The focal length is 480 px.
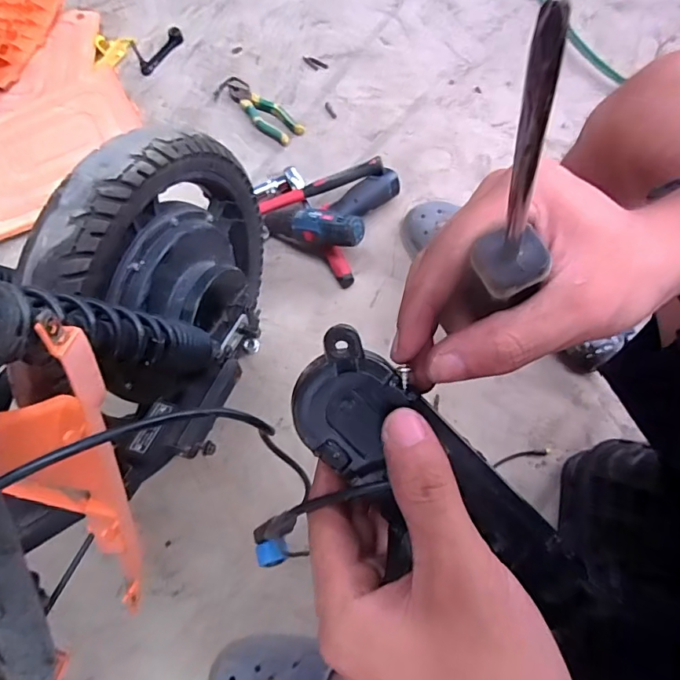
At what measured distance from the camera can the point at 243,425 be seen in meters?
0.71

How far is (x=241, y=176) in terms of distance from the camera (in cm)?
57.7

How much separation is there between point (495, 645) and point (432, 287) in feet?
0.39

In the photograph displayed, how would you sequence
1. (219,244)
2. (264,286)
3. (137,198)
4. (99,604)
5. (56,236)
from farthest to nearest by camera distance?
(264,286)
(99,604)
(219,244)
(137,198)
(56,236)

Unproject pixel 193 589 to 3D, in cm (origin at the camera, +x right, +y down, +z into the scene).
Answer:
(-19.2, 32.7, 63.2)

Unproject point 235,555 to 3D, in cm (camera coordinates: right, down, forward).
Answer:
(-13.8, 28.5, 63.7)

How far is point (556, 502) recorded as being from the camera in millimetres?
617

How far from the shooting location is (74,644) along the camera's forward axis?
24.03 inches

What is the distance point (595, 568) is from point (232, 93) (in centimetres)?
97.3

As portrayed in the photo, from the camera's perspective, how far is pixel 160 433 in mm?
454

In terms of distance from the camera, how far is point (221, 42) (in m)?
1.00

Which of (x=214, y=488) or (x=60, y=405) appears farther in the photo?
(x=214, y=488)

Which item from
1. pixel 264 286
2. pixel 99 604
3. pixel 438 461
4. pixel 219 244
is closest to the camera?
pixel 438 461

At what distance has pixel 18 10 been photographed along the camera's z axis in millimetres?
1011

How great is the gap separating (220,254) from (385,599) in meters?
0.48

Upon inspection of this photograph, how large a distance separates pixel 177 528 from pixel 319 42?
3.102 feet

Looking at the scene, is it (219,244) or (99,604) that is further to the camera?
(99,604)

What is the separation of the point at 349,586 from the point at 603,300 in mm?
139

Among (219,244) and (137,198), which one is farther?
(219,244)

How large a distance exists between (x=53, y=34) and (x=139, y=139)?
2.782ft

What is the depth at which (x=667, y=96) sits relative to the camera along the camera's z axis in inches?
12.18

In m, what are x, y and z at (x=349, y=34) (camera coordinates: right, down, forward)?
(0.019, -0.631, 0.995)

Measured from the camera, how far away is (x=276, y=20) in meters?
1.03
